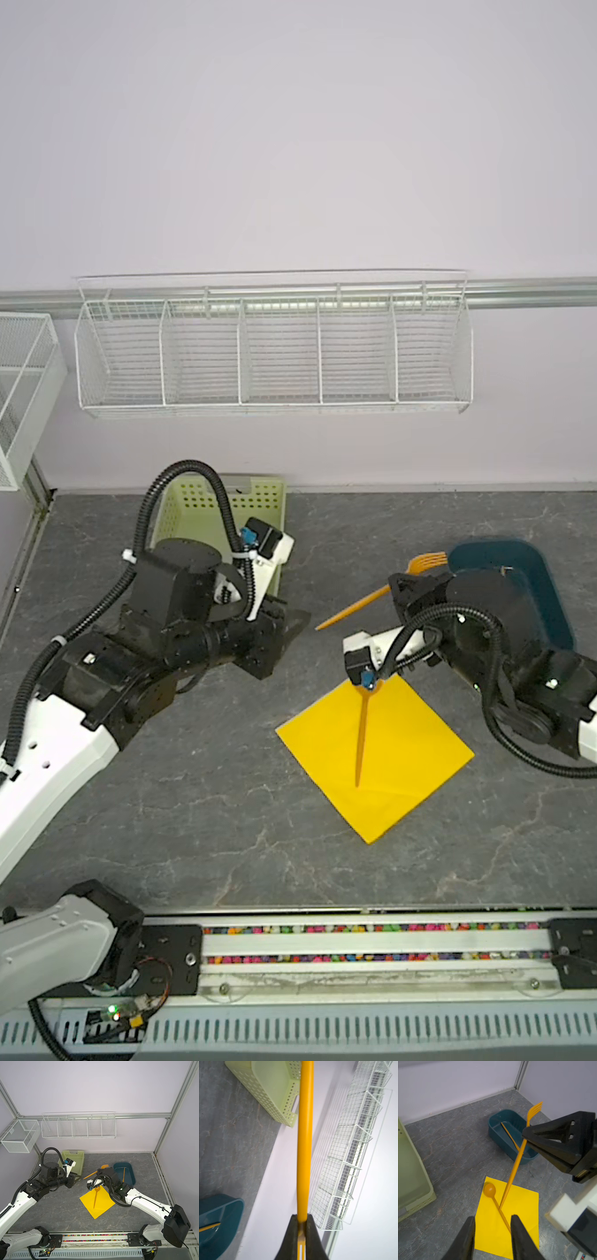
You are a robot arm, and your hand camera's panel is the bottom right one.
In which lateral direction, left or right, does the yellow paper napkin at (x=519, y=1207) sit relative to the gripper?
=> right
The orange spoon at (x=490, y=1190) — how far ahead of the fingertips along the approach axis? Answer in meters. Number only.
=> 0.227
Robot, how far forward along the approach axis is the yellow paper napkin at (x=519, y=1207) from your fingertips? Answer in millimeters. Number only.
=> 206
